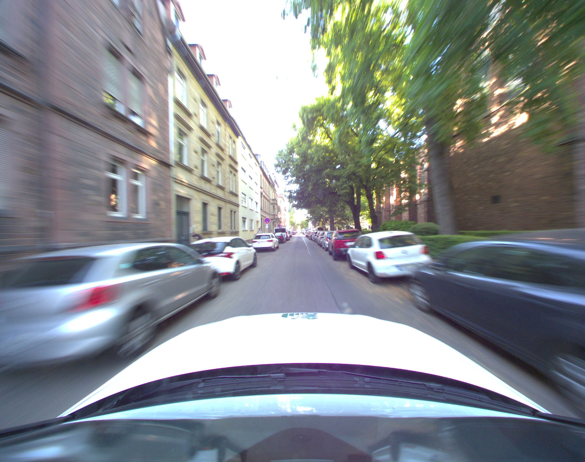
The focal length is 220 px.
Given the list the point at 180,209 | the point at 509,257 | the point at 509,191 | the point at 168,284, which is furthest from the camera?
the point at 509,191

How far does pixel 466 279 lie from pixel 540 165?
49.1 ft

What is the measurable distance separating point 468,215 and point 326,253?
1207cm

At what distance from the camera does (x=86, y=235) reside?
20.8 ft

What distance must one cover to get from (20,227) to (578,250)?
9.30 m

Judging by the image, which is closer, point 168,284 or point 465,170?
point 168,284

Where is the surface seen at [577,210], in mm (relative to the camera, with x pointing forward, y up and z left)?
(9553, 834, -12257)

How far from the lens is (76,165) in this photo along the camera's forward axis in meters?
6.10

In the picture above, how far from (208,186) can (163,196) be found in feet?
18.7

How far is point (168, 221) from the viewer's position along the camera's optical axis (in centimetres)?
1029

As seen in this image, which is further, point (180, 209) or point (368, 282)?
point (180, 209)

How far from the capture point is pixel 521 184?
13054mm

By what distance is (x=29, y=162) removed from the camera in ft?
17.0

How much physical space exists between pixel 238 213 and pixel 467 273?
2130 cm

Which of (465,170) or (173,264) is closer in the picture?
(173,264)

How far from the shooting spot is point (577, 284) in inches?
71.3

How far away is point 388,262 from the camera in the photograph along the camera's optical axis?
6.09m

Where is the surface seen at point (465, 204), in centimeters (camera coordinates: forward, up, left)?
(1745, 197, -1349)

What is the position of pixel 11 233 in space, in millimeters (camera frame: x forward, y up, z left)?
(4827, -85, 6297)

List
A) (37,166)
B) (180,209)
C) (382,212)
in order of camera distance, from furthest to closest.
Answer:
(382,212)
(180,209)
(37,166)

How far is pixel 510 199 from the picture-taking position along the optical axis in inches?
541

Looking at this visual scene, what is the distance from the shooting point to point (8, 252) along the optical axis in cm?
469

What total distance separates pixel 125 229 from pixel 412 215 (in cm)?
3541
